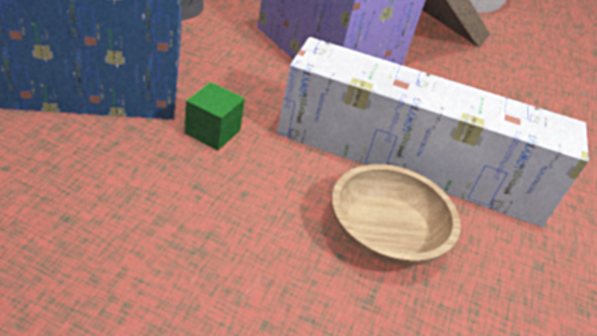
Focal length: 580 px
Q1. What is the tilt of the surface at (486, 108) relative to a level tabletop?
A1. ~0 deg.

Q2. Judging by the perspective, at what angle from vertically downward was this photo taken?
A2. ~49 deg.

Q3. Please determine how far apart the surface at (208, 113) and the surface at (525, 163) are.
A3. ~0.224m.

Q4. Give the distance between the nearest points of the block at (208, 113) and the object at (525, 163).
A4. ~0.029m.

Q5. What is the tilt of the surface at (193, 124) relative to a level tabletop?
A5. ~90 deg.

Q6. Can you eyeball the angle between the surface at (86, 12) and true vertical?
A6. ~0 deg.

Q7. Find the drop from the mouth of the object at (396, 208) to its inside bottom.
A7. ~0.017m.

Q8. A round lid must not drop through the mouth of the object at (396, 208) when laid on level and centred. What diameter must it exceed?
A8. ~0.076m.

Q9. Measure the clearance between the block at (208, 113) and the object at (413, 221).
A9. ~0.094m.

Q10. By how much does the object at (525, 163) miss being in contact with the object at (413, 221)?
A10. ~0.016m.

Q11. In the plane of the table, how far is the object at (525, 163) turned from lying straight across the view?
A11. ~19 deg.

